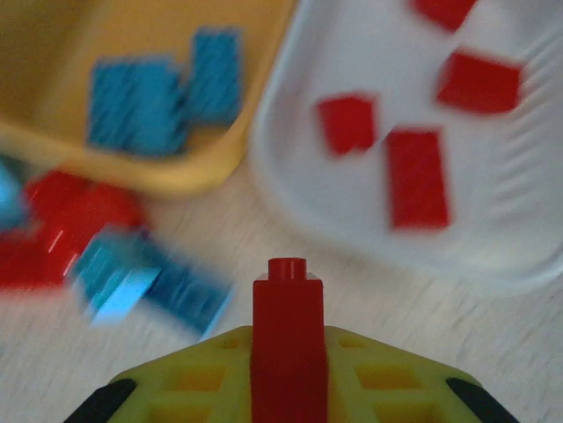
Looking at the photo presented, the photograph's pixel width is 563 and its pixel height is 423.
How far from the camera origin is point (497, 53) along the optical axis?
0.250 metres

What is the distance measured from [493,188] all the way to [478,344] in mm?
98

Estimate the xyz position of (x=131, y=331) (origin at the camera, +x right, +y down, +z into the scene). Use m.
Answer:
(-0.088, 0.068, 0.200)

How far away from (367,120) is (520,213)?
0.338ft

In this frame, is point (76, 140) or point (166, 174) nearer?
point (166, 174)

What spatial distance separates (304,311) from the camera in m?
0.075

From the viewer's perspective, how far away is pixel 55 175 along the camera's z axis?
198 millimetres

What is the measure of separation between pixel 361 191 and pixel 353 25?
0.128 metres

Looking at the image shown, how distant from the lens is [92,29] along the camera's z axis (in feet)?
0.800

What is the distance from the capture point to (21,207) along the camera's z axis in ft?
0.656

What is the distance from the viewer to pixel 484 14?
0.256 m

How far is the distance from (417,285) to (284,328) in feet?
0.527

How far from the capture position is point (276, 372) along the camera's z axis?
7.3 centimetres

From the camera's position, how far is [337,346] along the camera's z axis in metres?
0.076

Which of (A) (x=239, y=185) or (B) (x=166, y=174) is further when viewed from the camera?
(A) (x=239, y=185)

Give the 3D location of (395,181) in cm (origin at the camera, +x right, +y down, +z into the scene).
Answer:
(6.8, -2.0, 20.9)

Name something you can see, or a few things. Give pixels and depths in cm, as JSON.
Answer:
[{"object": "white tub", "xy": [370, 220], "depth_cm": 21.8}, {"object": "speckled worktop", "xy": [440, 345], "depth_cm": 20.3}, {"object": "yellow-orange tub", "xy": [53, 53], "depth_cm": 22.7}, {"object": "upright red brick", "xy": [288, 326], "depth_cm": 7.5}]

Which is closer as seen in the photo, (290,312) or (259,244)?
(290,312)
